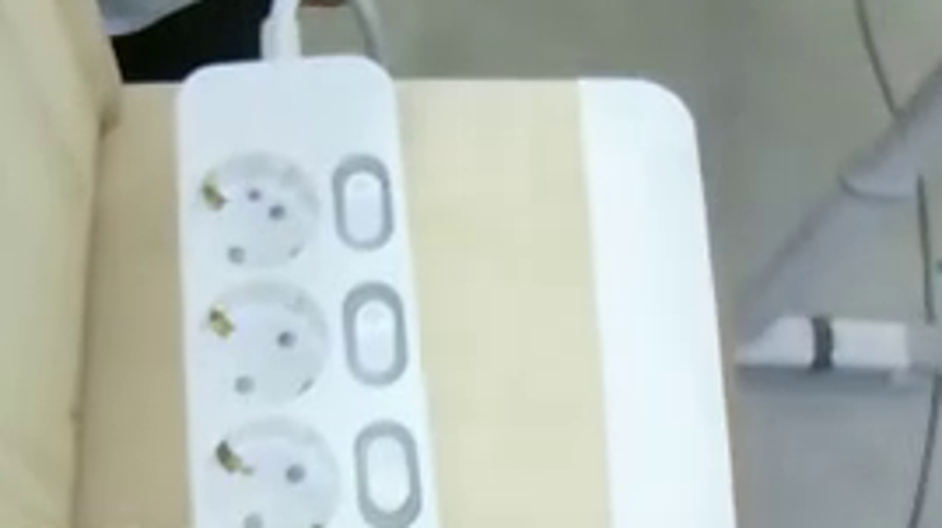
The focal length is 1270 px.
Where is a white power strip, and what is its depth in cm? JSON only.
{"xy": [299, 305], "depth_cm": 36.6}
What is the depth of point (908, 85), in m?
1.51
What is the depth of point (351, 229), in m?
0.37
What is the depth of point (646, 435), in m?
0.40
